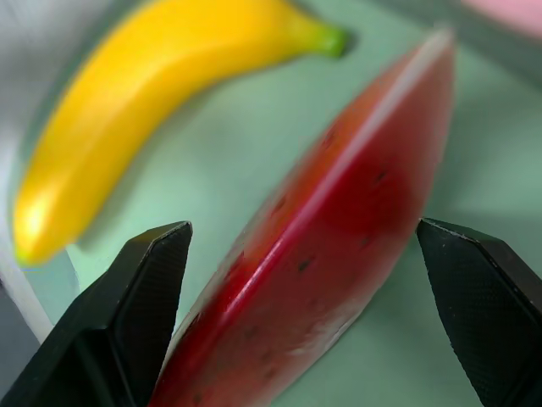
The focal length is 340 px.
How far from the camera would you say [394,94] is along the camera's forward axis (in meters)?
0.063

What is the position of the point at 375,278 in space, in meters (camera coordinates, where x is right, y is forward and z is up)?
(0.030, 0.092, -0.021)

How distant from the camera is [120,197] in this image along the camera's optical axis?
17.4 cm

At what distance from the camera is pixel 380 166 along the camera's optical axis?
68 millimetres

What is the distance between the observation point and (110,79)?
136 millimetres

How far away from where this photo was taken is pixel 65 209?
150mm

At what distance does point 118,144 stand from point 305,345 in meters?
0.117

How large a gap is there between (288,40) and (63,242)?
13.5 cm

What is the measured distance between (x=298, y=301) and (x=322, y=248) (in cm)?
1.3

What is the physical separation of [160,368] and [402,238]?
69 mm

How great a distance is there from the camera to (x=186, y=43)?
129 millimetres

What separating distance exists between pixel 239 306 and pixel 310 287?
0.67 inches

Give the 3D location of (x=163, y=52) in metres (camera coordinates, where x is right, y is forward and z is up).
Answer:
(-0.041, 0.132, 0.060)

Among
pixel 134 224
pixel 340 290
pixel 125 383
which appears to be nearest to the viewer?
pixel 125 383

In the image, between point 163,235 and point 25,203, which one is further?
point 25,203

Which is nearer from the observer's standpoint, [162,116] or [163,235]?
[163,235]

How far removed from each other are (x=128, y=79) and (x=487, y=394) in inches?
6.00

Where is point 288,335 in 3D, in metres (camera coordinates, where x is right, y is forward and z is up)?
(0.005, 0.076, -0.030)

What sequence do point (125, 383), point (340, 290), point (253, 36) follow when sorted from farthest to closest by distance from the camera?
point (253, 36)
point (340, 290)
point (125, 383)

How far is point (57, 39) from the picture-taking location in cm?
20.3

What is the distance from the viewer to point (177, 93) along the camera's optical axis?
5.63 inches

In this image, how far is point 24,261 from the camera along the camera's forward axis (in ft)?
0.497

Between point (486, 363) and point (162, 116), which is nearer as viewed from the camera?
point (486, 363)
